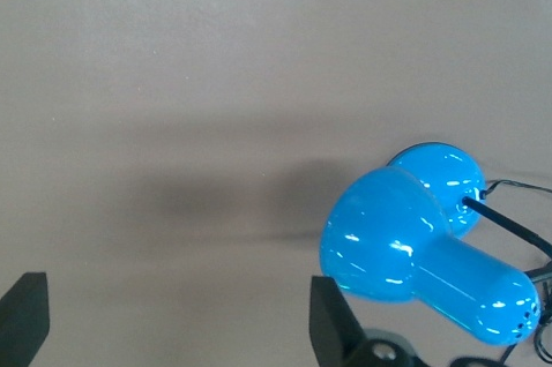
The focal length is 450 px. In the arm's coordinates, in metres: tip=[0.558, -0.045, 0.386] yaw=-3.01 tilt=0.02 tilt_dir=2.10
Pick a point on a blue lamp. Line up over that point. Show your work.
Blue lamp: pixel (390, 245)
Going straight down, the gripper lands at: (198, 128)
Gap right in the image ≈ 0.144 m
Gap up in the image ≈ -0.054 m
Image right, in the arm's axes = (cos(yaw), sin(yaw)) = (cos(-3.01), sin(-3.01)) = (-0.991, -0.131)
Image up, in the arm's axes = (-sin(yaw), cos(yaw)) = (0.131, -0.991)
Move = gap right × image right + gap up × image up = 0.144 × (-0.991, -0.131) + (-0.054) × (0.131, -0.991) = (-0.150, 0.035) m
Goal = tip + move = (0.558, -0.045) + (-0.150, 0.035) = (0.408, -0.010) m
Distance to move = √((-0.150)² + 0.035²) = 0.154 m
Lined up already (within 0.02 m)? 0.154 ≥ 0.02, so no
